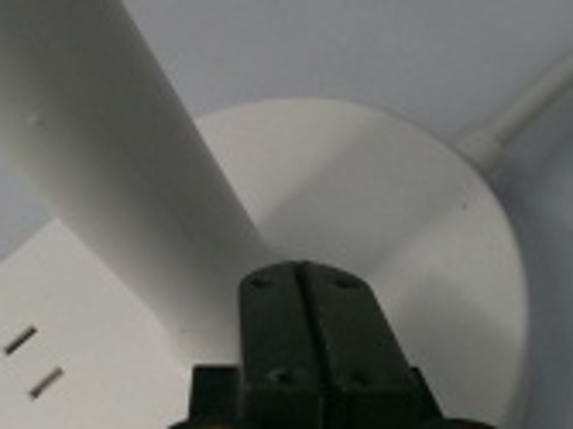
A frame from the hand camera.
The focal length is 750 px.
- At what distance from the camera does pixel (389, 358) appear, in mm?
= 77
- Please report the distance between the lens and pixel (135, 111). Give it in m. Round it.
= 0.08
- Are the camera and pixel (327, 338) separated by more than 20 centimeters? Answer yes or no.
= No.
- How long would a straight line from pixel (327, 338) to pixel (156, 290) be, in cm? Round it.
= 3
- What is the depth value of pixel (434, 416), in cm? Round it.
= 8
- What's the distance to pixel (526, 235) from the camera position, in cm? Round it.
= 16
